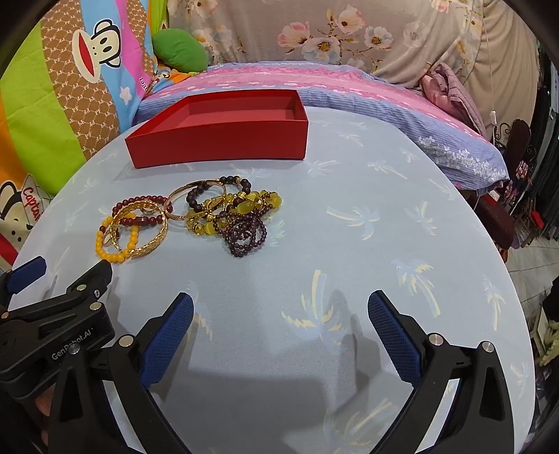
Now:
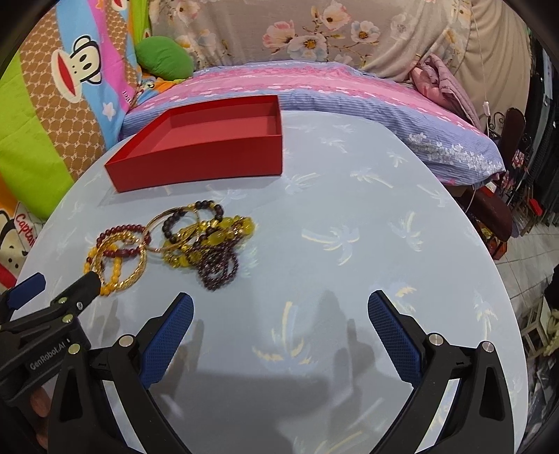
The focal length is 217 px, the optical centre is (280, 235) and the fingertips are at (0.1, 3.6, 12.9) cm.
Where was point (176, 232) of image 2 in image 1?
[201, 202]
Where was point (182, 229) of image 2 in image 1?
[208, 200]
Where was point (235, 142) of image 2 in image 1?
[263, 124]
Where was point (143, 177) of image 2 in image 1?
[163, 154]
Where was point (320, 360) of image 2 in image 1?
[348, 330]
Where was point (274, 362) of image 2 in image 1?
[304, 328]
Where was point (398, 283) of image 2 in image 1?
[416, 260]
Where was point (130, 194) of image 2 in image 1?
[149, 170]
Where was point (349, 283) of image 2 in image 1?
[372, 259]
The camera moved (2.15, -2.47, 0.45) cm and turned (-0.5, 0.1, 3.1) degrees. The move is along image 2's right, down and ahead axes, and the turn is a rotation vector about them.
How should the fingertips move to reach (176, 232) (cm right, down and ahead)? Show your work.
Same point in image 1: (201, 202)
Lens distortion: small
Corrected for the turn = (201, 202) rotated by (0.5, -0.1, -3.1) degrees = (199, 204)
Parallax in y = 204 - 232 = -28 px
Pixels from centre = 204 - 235 = -31 px
Depth = (focal length * move down - pixels from centre * move ahead) / parallax = (217 * (-2.47) - (-31) * 0.45) / (-28) = (-535.99 - (-13.95)) / (-28) = -522.04 / (-28) = 18.6 cm
Right of the camera ~ -9.7 cm
Down from the camera ~ -0.3 cm
Offset = (right, down, depth) - fingertips = (-9.7, -0.3, 18.6) - (0.1, 3.6, 12.9) = (-9.8, -3.9, 5.7) cm
Is that point where the fingertips would close? no
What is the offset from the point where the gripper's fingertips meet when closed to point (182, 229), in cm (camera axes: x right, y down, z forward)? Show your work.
Same point in image 1: (208, 200)
Lens distortion: small
Corrected for the turn = (208, 200) rotated by (0.5, -0.1, -3.1) degrees = (206, 202)
Parallax in y = 202 - 229 = -27 px
Pixels from centre = 202 - 235 = -33 px
Depth = (focal length * move down - pixels from centre * move ahead) / parallax = (217 * (-2.47) - (-33) * 0.45) / (-27) = (-535.99 - (-14.85)) / (-27) = -521.14 / (-27) = 19.3 cm
Right of the camera ~ -9.3 cm
Down from the camera ~ -0.5 cm
Offset = (right, down, depth) - fingertips = (-9.3, -0.5, 19.3) - (0.1, 3.6, 12.9) = (-9.4, -4.1, 6.4) cm
Is that point where the fingertips would close? no
